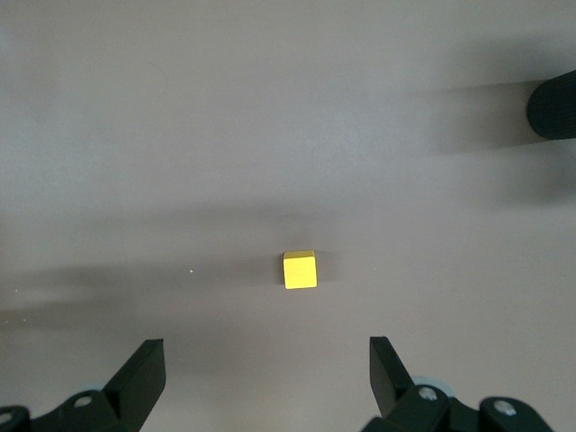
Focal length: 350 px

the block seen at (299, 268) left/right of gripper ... right
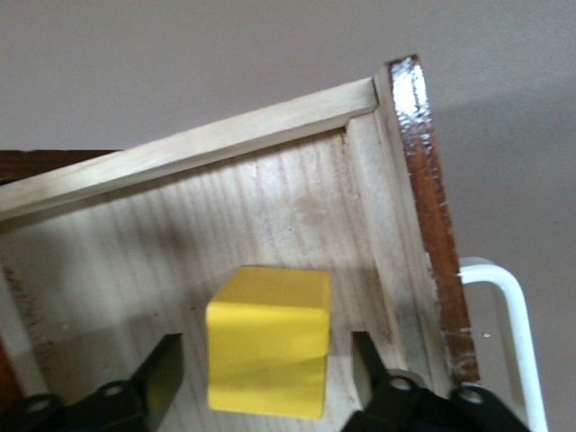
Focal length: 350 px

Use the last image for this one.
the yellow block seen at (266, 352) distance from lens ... 137 mm
